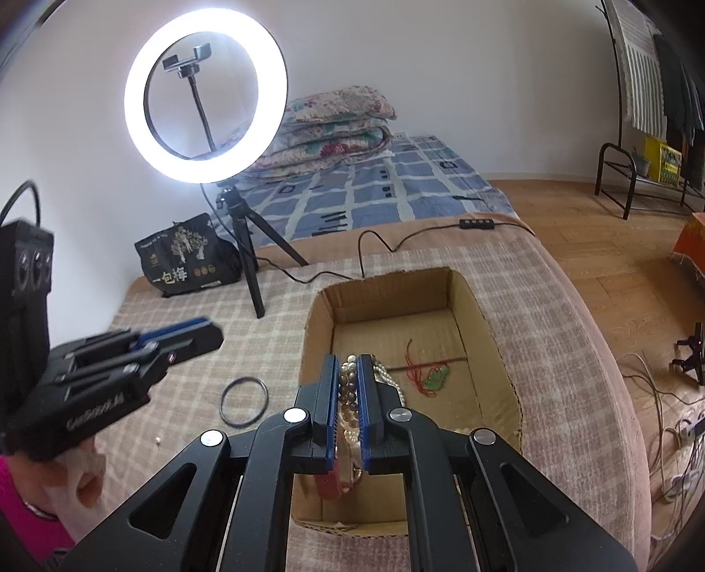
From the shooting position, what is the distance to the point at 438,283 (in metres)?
0.309

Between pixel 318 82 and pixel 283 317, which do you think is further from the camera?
pixel 318 82

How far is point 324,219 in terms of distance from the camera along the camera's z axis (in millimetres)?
651

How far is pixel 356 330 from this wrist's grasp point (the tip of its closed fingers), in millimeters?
208

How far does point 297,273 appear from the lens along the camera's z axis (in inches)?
18.54

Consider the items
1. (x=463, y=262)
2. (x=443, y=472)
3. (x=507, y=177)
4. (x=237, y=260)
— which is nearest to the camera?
(x=443, y=472)

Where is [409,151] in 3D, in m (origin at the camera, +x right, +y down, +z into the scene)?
(0.267, -0.605, 1.031)

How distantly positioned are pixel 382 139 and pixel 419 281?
2.807 ft

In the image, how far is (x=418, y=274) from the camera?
0.307m

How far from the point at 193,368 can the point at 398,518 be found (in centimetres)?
33.9

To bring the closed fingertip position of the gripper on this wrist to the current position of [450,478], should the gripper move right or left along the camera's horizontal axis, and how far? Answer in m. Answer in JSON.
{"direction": "right", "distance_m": 0.022}

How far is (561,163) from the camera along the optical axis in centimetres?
119.8

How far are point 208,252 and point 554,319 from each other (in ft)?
1.854

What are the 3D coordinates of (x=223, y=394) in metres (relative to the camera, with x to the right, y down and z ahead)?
(-0.159, 0.131, 0.306)

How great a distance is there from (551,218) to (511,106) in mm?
707

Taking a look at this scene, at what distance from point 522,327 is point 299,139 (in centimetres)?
101.1

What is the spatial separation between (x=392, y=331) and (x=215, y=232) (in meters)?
0.354

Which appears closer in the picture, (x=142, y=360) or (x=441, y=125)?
(x=142, y=360)

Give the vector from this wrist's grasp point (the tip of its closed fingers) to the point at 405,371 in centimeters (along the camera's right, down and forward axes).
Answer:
(6.1, 4.7, 14.8)

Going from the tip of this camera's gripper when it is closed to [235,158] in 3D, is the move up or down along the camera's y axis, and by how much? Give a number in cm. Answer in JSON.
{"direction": "up", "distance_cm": 21.3}

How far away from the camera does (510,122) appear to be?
112.8 centimetres

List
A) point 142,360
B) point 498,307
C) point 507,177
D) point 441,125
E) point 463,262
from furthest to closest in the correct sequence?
1. point 507,177
2. point 441,125
3. point 463,262
4. point 498,307
5. point 142,360

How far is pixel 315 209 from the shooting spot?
2.359ft

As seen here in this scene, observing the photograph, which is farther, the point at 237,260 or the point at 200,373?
the point at 237,260

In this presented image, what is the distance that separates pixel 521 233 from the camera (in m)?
0.416

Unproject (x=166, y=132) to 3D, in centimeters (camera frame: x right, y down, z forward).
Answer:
(-65.6, -58.3, 69.7)

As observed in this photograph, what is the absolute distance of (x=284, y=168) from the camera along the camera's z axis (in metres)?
1.017
